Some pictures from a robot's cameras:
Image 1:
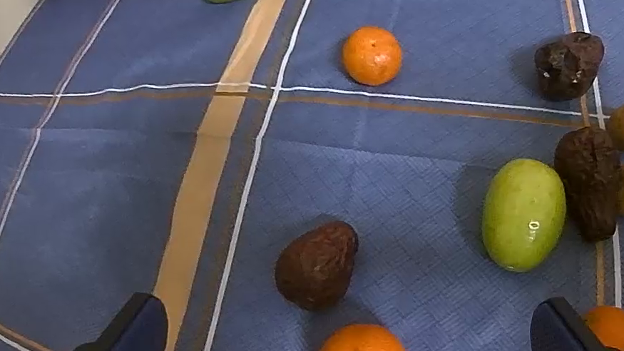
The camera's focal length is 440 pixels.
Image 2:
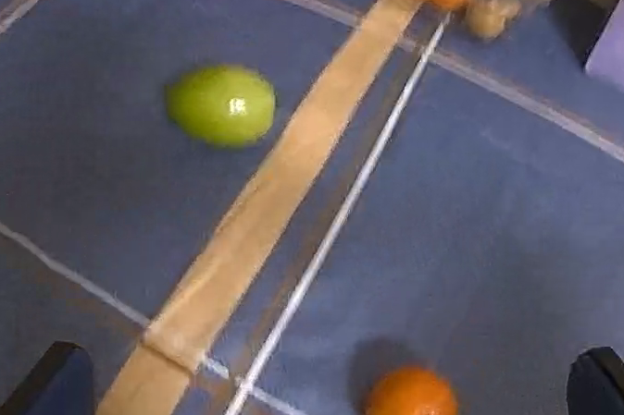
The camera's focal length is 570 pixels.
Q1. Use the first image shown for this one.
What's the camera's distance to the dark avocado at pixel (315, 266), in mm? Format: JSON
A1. {"result_mm": 186}

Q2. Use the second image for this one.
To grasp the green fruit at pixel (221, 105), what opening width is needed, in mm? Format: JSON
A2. {"result_mm": 52}

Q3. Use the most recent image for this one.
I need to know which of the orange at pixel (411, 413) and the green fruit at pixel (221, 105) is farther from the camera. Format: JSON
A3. {"result": "green fruit"}

